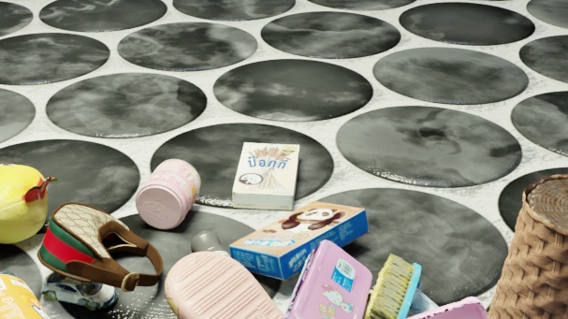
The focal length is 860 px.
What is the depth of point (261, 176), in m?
1.18
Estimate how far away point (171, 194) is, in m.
1.07
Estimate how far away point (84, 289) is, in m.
0.96
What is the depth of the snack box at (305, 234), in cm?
102.6
